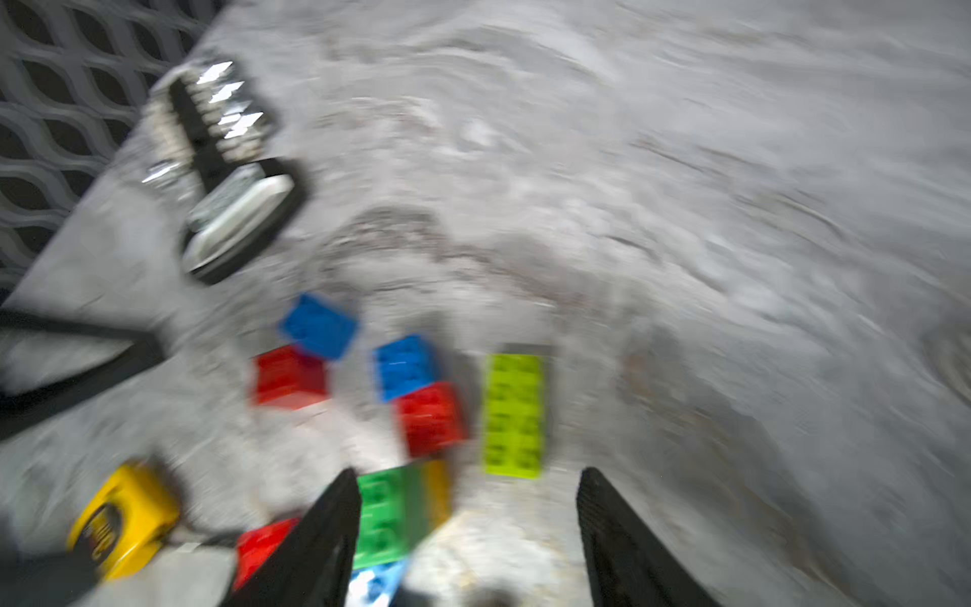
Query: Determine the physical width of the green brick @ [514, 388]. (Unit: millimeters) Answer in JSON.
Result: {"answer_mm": 34}
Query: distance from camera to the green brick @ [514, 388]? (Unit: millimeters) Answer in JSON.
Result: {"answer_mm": 203}
